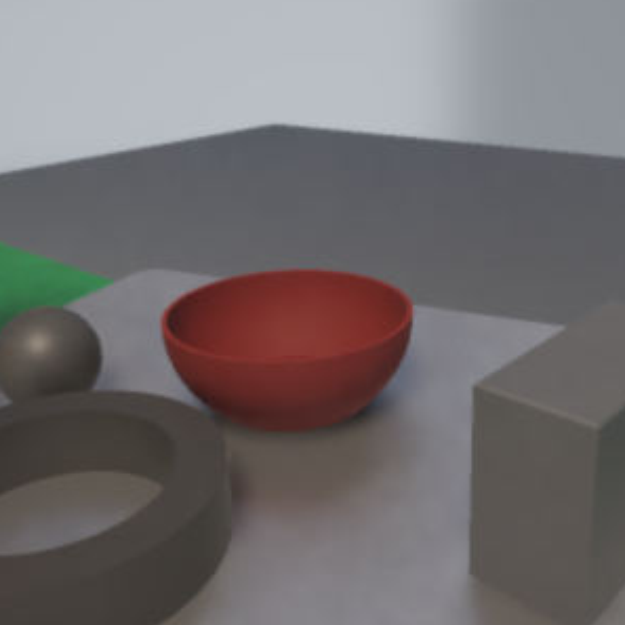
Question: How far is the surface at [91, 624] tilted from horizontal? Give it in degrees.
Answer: 90 deg

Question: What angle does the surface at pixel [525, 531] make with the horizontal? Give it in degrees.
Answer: 90 deg

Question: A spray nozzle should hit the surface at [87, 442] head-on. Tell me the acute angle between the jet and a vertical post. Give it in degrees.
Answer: 90 deg

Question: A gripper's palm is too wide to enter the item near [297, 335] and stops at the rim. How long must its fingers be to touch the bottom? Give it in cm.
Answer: 4 cm

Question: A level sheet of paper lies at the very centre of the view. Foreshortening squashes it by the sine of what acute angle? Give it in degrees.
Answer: 21 deg

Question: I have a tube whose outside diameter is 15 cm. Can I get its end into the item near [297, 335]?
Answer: no

